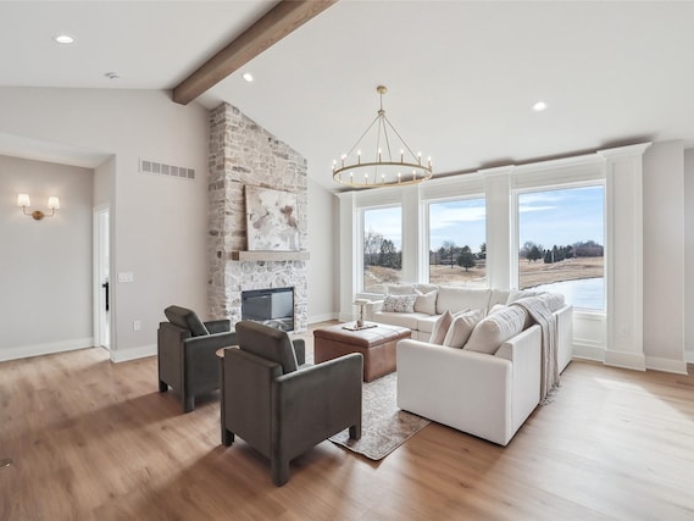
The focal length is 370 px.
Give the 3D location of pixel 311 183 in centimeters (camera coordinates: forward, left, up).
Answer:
(743, 72, 156)

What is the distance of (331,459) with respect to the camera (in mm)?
2540

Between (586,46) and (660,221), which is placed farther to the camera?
(660,221)

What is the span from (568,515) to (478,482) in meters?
0.48

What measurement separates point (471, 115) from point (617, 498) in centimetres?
401

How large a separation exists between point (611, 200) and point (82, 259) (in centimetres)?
734

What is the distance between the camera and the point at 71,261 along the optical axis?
5.28 meters

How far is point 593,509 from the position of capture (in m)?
2.07

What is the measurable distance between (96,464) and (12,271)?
3.76m

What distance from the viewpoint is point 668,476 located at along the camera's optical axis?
2373mm

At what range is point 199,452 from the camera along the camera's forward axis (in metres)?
2.64

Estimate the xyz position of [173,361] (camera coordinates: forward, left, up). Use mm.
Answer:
(3465, 1653, -966)

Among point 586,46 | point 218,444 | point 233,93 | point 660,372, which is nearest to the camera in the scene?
point 218,444

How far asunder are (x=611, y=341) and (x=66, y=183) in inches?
304

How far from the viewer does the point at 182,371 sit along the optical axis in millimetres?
3289

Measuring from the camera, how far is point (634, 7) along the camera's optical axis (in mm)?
2879

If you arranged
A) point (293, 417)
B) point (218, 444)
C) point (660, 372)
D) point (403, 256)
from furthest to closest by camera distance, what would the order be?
point (403, 256)
point (660, 372)
point (218, 444)
point (293, 417)

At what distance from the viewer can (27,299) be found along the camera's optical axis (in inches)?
192

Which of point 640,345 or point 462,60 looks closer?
point 462,60

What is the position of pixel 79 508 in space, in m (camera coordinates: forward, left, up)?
(2.06, 1.52, -1.41)

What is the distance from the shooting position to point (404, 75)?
409cm

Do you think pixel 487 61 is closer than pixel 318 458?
No

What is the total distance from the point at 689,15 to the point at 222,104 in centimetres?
523
